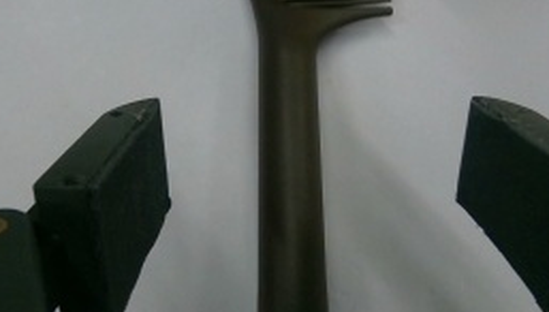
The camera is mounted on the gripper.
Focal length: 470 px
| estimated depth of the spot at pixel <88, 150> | 80 millimetres |
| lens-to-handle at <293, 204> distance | 127 millimetres |
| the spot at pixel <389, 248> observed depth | 137 millimetres |
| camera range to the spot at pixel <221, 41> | 164 millimetres |
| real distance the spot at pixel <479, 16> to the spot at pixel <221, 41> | 89 millimetres |
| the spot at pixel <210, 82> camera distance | 160 millimetres |
